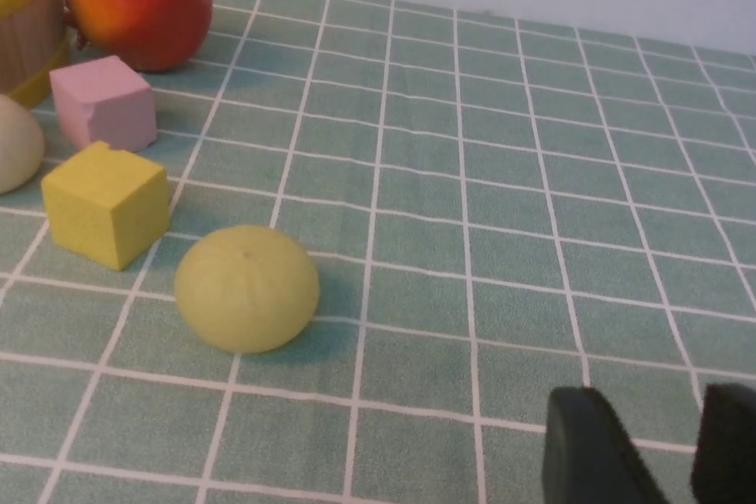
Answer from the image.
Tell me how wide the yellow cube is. 5.5 cm
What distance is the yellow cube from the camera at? 28.1 cm
